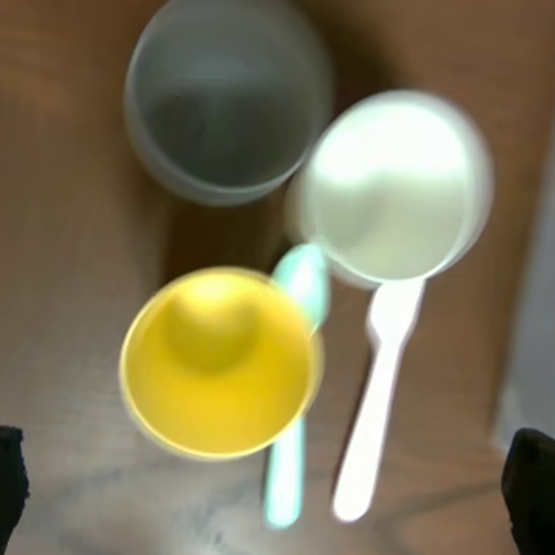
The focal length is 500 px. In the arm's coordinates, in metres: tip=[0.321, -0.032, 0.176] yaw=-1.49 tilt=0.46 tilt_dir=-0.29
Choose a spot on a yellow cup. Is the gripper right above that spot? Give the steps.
Yellow cup: at (221, 352)
Going straight down, the gripper lands at: (196, 329)
Gap right in the picture ≈ 0.014 m
Gap up in the picture ≈ -0.013 m
Picture right, in the arm's axes = (cos(yaw), sin(yaw)) = (cos(-1.49), sin(-1.49)) = (0.081, -0.997)
Picture up, in the arm's axes = (-sin(yaw), cos(yaw)) = (0.997, 0.081)
Move = gap right × picture right + gap up × picture up = 0.014 × (0.081, -0.997) + (-0.013) × (0.997, 0.081) = (-0.012, -0.015) m
Target = tip + move = (0.321, -0.032) + (-0.012, -0.015) = (0.309, -0.047) m
Length of the move = √((-0.012)² + (-0.015)²) = 0.019 m
Lined up (within 0.02 m)? 0.019 < 0.02, so yes
